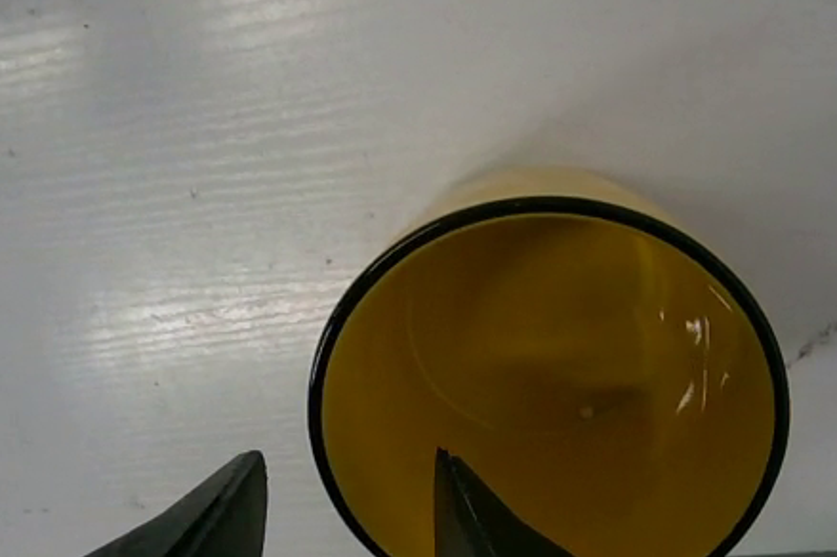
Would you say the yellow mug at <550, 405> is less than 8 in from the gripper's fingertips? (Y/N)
Y
